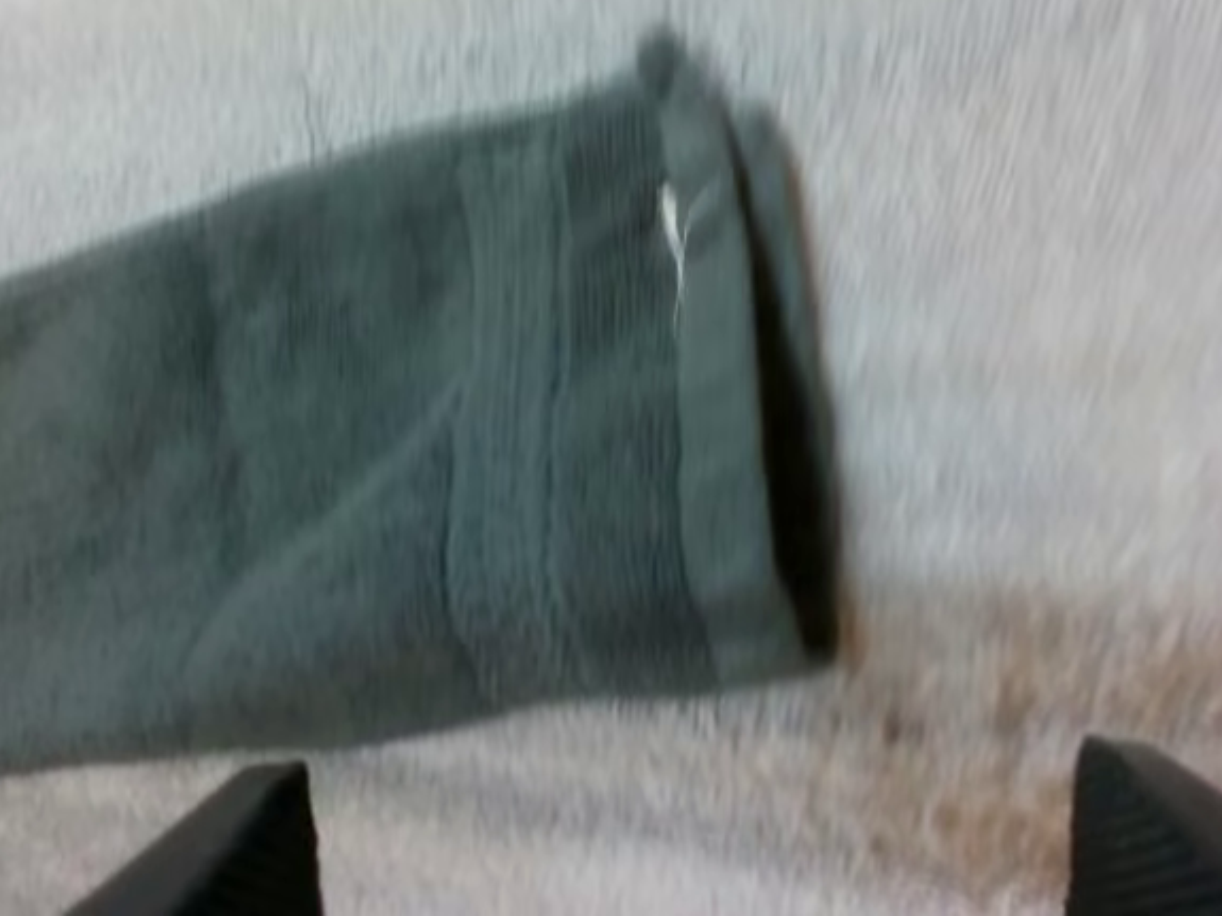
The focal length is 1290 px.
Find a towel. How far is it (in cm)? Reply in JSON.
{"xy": [428, 432], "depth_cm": 29.5}
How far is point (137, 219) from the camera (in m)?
0.379
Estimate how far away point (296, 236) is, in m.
0.321
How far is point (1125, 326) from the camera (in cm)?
24.4
